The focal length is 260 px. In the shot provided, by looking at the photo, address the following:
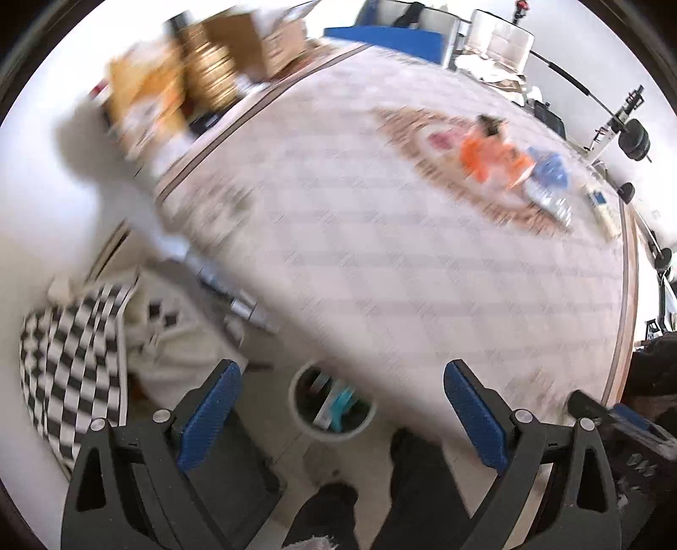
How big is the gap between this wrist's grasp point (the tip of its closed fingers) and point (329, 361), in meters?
0.16

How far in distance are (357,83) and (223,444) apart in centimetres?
108.4

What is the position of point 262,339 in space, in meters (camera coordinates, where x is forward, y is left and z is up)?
(0.987, 0.310, -0.209)

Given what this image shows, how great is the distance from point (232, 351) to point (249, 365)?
0.17 meters

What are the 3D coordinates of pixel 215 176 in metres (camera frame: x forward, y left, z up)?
(0.343, 0.196, 0.173)

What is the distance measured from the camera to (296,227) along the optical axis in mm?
308

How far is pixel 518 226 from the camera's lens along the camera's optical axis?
30.4 cm

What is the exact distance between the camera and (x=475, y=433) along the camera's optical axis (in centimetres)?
7.7

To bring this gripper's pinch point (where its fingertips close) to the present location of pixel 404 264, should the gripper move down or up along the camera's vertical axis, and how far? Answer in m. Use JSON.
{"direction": "up", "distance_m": 0.061}

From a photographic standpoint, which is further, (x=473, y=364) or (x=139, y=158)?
(x=139, y=158)

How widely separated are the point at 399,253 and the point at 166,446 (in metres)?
0.28

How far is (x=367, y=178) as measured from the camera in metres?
0.33

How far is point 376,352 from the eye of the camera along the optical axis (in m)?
0.26

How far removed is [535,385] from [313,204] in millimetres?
369

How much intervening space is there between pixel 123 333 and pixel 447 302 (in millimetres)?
612

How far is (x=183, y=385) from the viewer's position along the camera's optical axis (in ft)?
1.66

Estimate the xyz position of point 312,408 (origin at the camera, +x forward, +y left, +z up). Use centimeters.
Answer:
(75.3, 9.0, -38.2)

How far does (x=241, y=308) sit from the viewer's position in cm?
91.3

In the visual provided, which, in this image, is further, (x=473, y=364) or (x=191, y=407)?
(x=473, y=364)

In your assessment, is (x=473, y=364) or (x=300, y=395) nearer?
(x=473, y=364)

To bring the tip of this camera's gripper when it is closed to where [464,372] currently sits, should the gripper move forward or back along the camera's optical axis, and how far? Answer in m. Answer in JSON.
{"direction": "back", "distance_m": 0.032}

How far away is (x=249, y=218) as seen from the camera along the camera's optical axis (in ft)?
1.03

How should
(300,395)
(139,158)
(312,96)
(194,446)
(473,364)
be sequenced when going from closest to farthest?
1. (194,446)
2. (473,364)
3. (139,158)
4. (312,96)
5. (300,395)

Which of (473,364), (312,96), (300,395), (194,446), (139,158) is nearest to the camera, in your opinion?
(194,446)

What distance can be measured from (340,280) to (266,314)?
0.10m

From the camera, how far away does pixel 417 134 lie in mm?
356

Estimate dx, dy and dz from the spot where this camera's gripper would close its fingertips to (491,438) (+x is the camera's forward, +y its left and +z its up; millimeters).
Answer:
(-65, -51, -16)
